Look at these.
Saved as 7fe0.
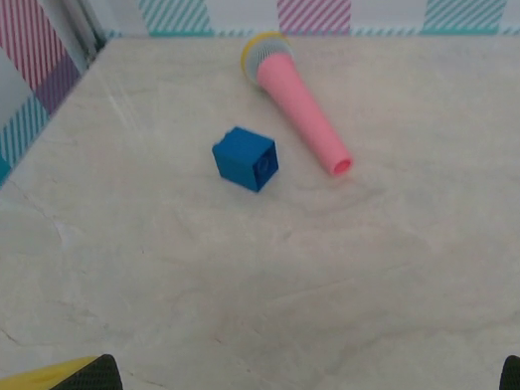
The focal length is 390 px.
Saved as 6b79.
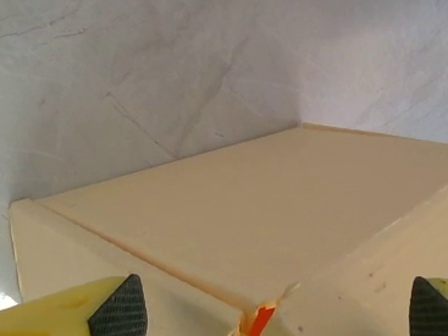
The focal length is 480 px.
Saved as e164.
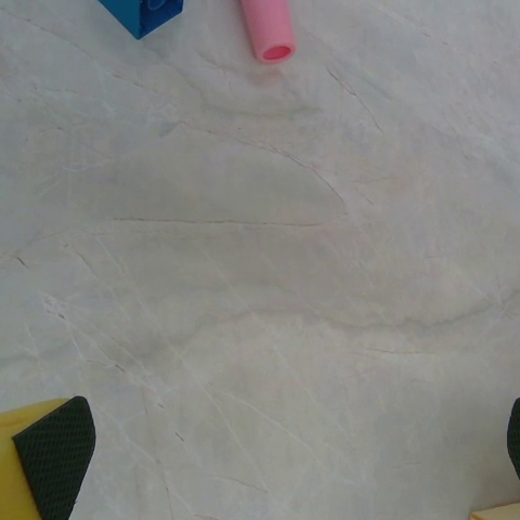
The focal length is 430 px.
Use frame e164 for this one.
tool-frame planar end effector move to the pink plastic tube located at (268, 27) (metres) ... 0.015 to the left, 0.085 up
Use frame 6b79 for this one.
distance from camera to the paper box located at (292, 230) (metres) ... 0.124
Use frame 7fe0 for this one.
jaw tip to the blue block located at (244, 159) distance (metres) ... 0.224
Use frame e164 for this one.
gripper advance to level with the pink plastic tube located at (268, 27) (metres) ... 0.182
